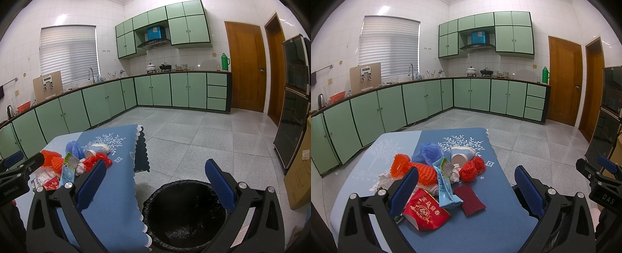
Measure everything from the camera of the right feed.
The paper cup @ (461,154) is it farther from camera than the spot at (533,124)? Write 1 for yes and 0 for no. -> 0
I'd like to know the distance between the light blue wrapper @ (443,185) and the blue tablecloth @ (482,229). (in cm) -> 12.8 cm.
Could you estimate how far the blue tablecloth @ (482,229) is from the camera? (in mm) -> 183 mm.
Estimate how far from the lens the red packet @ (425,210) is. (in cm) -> 20.1 cm.
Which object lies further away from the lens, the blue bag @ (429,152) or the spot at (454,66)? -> The spot at (454,66).
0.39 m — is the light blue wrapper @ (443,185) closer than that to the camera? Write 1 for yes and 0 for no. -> 1
